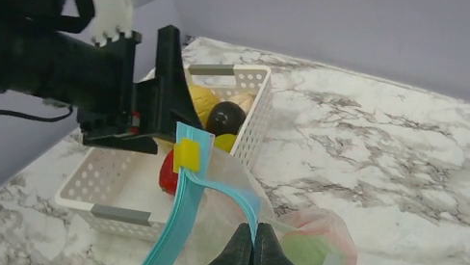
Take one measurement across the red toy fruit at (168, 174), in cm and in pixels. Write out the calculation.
Physical size ≈ 5.4 cm
Endpoints: (168, 154), (168, 192)
Apparent size = 192 − 154 = 38 px
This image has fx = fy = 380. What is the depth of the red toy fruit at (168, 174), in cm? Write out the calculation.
Distance = focal length × physical size / apparent size = 380 × 5.4 / 38 = 54.0 cm
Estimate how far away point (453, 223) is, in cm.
44.6
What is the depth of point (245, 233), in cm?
13.3
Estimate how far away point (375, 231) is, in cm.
45.6
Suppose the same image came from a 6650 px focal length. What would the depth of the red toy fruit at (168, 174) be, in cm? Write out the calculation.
Distance = focal length × physical size / apparent size = 6650 × 5.4 / 38 = 945.0 cm
